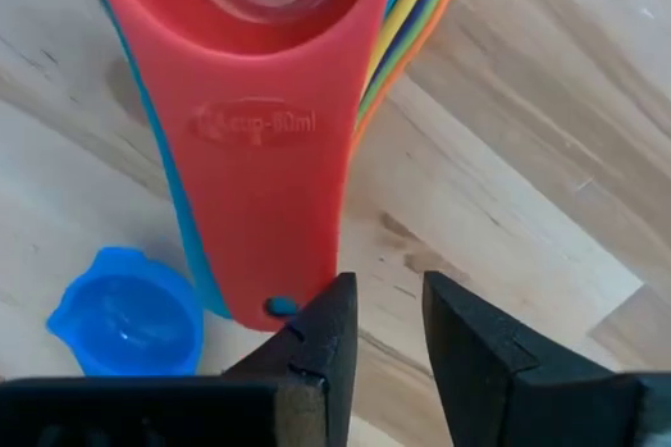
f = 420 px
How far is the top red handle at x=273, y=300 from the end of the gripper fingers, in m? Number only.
0.032
